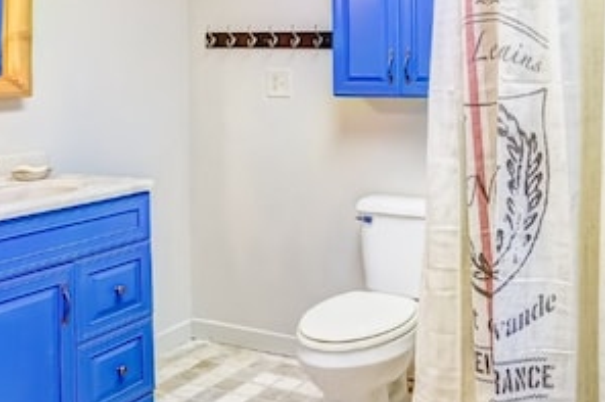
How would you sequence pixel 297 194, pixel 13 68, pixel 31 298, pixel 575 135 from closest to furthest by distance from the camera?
1. pixel 575 135
2. pixel 31 298
3. pixel 13 68
4. pixel 297 194

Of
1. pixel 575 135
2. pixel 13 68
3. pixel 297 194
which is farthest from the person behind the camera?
pixel 297 194

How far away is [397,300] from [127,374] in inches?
36.2

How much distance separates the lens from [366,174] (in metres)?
3.01

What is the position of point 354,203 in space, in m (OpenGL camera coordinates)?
(0.22, 0.00, -3.06)

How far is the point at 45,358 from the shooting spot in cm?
225

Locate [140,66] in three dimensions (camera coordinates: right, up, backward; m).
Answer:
(-0.68, 0.57, -3.15)

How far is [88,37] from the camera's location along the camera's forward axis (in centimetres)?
291

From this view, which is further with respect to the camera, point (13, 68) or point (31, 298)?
point (13, 68)

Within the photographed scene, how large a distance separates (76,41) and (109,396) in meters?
1.31

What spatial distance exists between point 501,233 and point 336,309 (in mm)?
956

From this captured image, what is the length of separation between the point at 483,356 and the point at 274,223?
5.42 ft

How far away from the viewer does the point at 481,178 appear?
1.71 meters

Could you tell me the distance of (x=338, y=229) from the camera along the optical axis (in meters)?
3.12

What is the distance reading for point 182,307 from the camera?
3.49 meters

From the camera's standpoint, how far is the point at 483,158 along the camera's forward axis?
1.71 metres

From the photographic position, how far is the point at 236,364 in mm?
3256

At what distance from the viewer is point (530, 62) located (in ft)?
5.31

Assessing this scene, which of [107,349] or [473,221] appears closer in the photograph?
[473,221]

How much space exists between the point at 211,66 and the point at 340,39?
81 centimetres

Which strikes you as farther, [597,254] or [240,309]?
[240,309]

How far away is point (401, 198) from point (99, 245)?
3.70 ft

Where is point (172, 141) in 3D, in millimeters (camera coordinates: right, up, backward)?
(-574, 268, -3358)
